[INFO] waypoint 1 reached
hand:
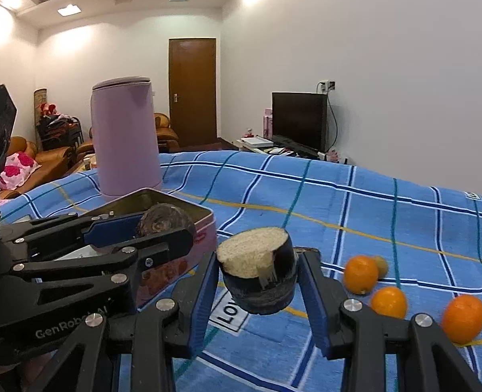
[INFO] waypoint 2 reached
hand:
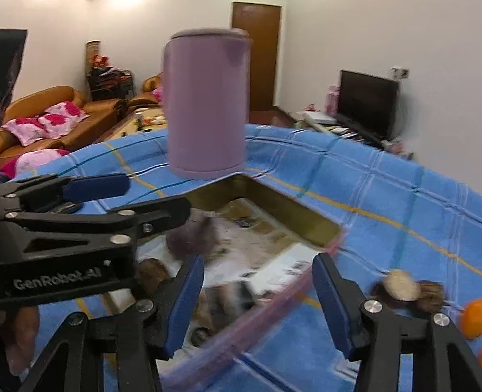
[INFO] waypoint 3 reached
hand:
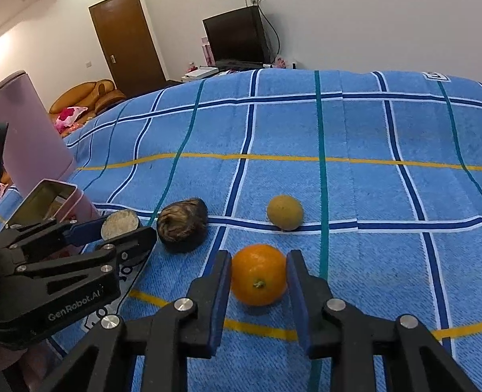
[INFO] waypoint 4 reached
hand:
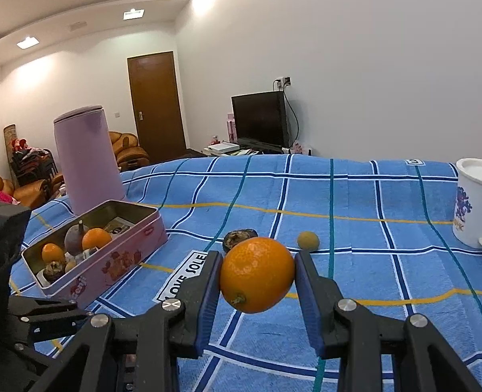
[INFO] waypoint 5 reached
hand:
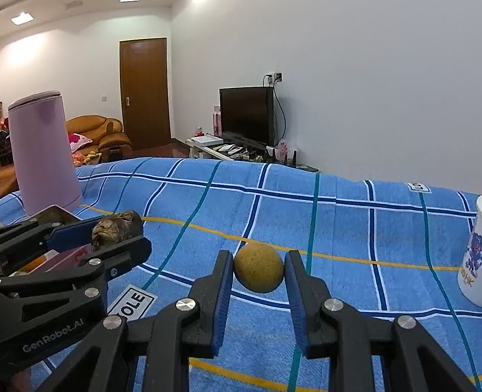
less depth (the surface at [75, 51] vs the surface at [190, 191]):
The surface at [190, 191].
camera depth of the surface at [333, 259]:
0.250 m.
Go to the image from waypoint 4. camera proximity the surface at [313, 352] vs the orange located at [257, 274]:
The orange located at [257, 274].
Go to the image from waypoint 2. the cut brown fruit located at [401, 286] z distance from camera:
0.162 m.
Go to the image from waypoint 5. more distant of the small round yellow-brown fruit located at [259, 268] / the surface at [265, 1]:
The surface at [265, 1].
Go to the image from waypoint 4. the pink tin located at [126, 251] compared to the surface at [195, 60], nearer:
The pink tin located at [126, 251].
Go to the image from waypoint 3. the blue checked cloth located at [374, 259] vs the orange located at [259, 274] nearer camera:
The orange.
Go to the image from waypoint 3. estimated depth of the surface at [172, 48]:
3.054 m.
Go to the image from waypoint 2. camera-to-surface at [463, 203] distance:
0.245 m.
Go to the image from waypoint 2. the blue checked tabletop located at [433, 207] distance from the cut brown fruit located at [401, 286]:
0.180 m.
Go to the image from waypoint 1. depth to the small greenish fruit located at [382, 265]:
0.223 m.
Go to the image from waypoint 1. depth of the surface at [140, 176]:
0.437 m.
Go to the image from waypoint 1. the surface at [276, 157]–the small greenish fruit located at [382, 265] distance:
0.284 m.
